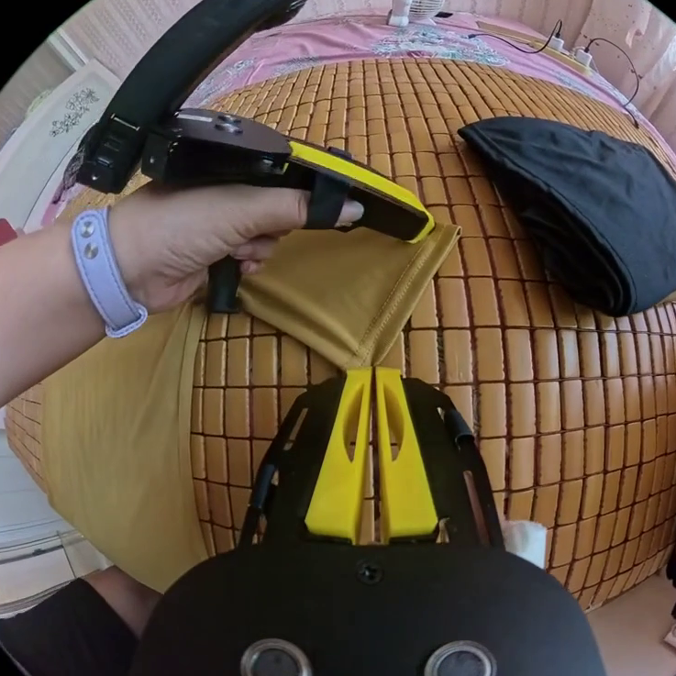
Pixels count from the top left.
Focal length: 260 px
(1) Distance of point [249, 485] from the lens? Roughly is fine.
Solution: Somewhere near 17 cm.
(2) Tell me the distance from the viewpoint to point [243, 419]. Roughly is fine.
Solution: Maybe 18 cm.
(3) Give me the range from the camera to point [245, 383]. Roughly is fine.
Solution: It's about 19 cm away.
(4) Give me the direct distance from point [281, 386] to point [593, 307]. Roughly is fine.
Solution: About 23 cm apart.
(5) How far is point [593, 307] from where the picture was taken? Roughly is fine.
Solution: Point [593, 307] sits about 12 cm away.
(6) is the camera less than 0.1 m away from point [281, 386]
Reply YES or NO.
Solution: NO
